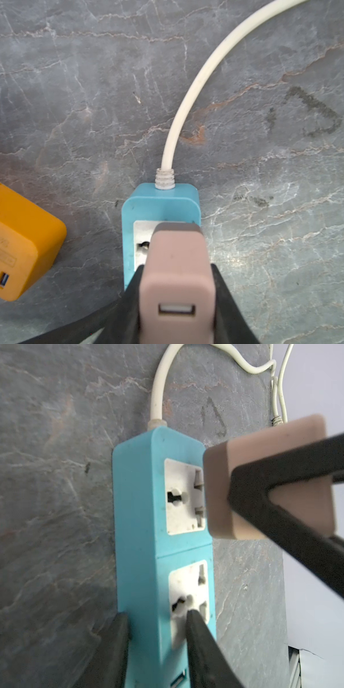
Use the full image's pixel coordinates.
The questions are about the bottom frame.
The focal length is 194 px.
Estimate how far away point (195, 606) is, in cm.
10.1
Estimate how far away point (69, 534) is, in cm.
8.8
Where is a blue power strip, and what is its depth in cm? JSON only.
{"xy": [142, 528], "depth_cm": 8.9}
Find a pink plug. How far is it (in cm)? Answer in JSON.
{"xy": [296, 439], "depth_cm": 6.7}
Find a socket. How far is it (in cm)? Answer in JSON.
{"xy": [184, 496], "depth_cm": 9.9}
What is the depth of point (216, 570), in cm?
18.0
